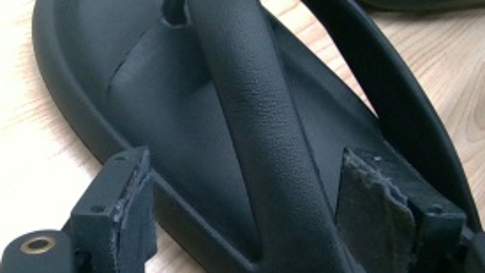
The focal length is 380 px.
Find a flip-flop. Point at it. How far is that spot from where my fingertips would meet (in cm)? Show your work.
Where the fingertips would meet: pixel (242, 177), depth ≈ 11.2 cm
Flip-flop: pixel (180, 76), depth ≈ 17.0 cm
Forward = object depth - fingertip depth = 17.0 - 11.2 = 5.8 cm
Right of the fingertips ≈ -2.2 cm
Down from the fingertips ≈ -4.4 cm
Distance = sqrt(forward^2 + right^2 + down^2) = sqrt(5.8^2 + (-2.2)^2 + (-4.4)^2) = 7.6 cm
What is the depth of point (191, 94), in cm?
16.7
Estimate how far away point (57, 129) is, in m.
0.163
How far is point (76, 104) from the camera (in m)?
0.154
